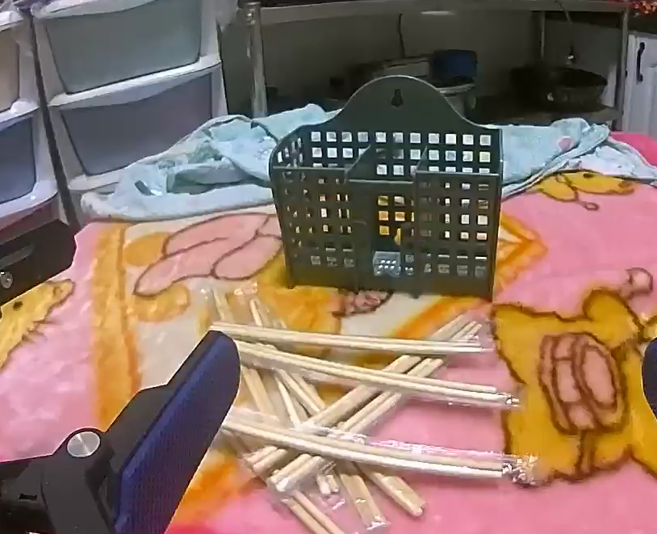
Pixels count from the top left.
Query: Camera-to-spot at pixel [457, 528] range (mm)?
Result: 220
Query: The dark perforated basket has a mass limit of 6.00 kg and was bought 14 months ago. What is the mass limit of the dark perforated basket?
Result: 6.00 kg
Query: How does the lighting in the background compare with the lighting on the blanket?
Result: The blanket is brightly lit, while the area under the counter at the back is much darker.
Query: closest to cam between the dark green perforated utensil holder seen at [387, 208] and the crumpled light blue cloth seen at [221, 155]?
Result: dark green perforated utensil holder
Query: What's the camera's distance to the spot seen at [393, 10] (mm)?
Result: 886
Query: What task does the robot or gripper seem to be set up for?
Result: It seems to be picking up the wrapped chopsticks, probably to put them in the basket.
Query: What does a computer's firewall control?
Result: Network traffic in and out
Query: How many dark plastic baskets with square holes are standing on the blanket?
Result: One
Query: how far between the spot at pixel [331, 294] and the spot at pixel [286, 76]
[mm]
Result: 971
